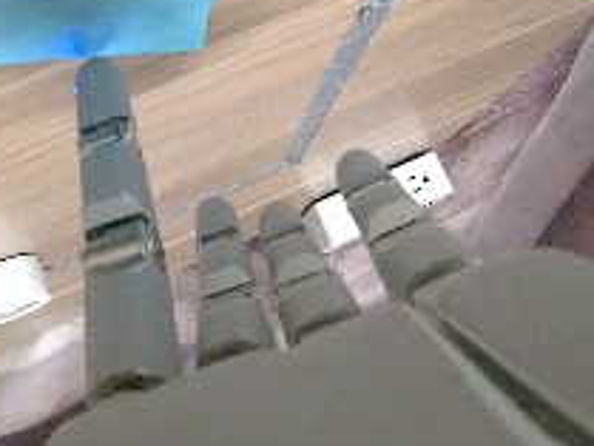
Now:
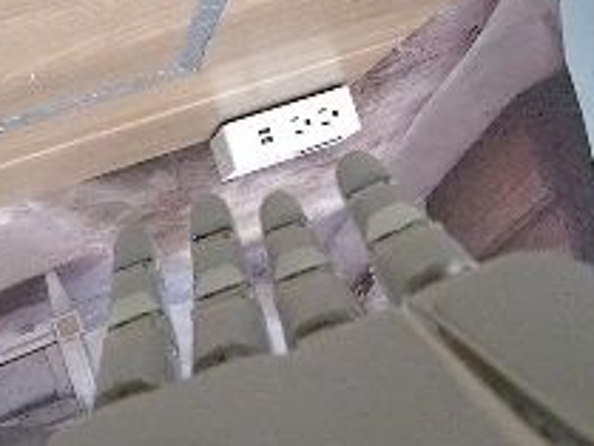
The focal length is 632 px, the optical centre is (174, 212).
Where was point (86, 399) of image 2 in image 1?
out of view
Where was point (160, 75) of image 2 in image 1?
[265, 171]
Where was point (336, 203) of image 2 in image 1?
hidden
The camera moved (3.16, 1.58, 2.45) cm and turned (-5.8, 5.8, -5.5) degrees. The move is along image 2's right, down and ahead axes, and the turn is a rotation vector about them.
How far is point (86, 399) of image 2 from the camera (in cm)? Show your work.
Match in image 1: out of view, so can't triangulate
Depth ≈ 66.1 cm
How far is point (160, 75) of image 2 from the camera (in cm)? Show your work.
Match in image 1: (265, 171)
Lens distortion: small, but non-square pixels can throw off triangulation
Depth ≈ 40.6 cm
